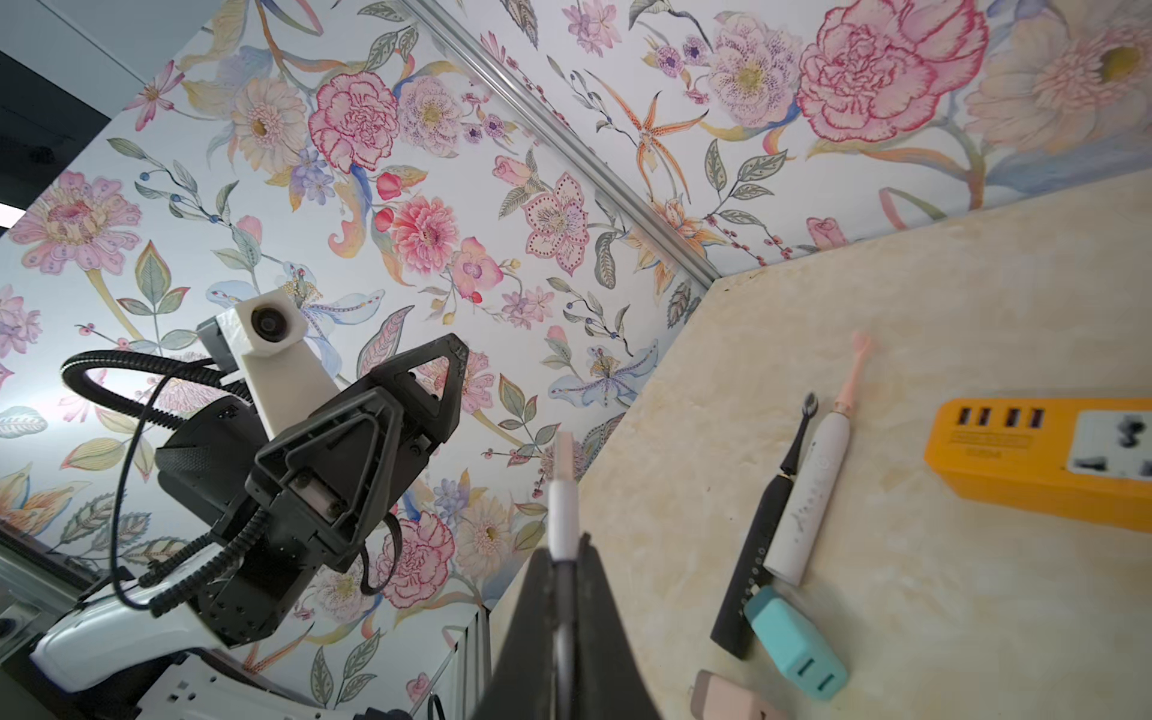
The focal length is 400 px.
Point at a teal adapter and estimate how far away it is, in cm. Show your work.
Location: (795, 641)
Edges: (774, 662), (815, 627)
Span in the image = √((815 - 774)² + (662 - 627)²) = 54 px
Actual span ≈ 3.3 cm
Depth = focal length × actual span / span in the image = 400 × 3.3 / 54 = 24.4 cm
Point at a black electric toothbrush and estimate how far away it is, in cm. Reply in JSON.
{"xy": [757, 549], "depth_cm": 31.9}
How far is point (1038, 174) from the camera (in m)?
0.340
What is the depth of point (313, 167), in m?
0.694
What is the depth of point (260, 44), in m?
0.675
